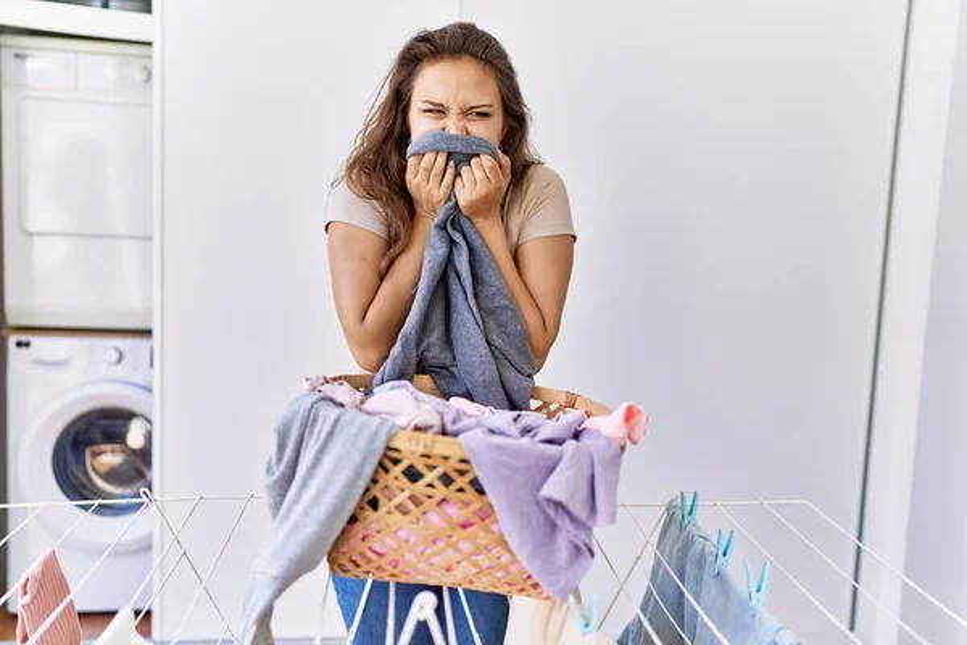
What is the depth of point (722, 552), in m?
0.842
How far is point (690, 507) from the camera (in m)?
0.943
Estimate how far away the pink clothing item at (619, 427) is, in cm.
67.6
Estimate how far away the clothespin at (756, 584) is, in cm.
77.2
